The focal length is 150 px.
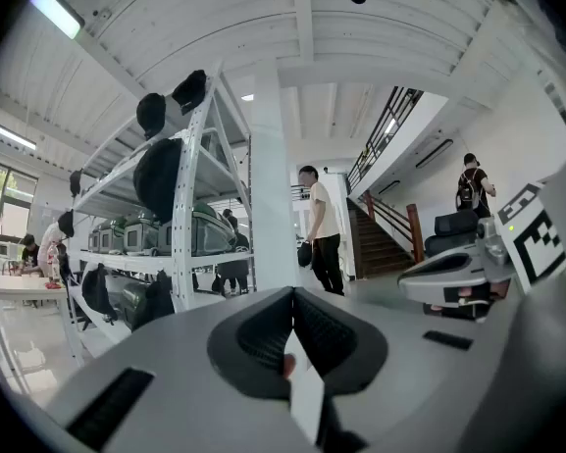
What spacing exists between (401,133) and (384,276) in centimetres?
282.7

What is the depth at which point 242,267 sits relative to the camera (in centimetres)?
185.8

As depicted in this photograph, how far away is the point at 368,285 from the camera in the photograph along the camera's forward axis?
2090 millimetres

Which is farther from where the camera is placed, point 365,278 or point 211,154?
point 365,278

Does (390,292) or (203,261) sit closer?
(203,261)

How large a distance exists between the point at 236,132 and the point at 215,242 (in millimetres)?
782

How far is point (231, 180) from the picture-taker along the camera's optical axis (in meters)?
0.788

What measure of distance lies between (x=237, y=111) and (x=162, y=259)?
3.070 feet

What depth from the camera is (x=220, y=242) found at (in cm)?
64.9

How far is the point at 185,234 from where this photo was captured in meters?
0.355

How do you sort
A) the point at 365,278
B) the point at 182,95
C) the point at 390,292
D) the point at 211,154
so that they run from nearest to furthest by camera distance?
the point at 182,95, the point at 211,154, the point at 390,292, the point at 365,278

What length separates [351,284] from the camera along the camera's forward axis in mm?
2315

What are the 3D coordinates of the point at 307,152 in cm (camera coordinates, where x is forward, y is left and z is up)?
(547.6, -97.7, 299.0)

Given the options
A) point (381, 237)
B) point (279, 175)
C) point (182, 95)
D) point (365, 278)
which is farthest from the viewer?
point (381, 237)

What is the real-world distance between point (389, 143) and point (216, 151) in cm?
370.1

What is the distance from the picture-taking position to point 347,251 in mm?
2512

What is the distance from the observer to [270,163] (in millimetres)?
812

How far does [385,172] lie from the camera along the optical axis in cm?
315.2

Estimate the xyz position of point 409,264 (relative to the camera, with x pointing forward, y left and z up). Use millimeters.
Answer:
(2355, -2509, -795)

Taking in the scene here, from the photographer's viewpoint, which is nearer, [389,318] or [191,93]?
[389,318]

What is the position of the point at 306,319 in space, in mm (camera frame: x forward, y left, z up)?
(93, -16, -65)

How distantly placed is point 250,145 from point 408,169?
4.327m

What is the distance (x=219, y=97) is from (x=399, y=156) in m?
3.472
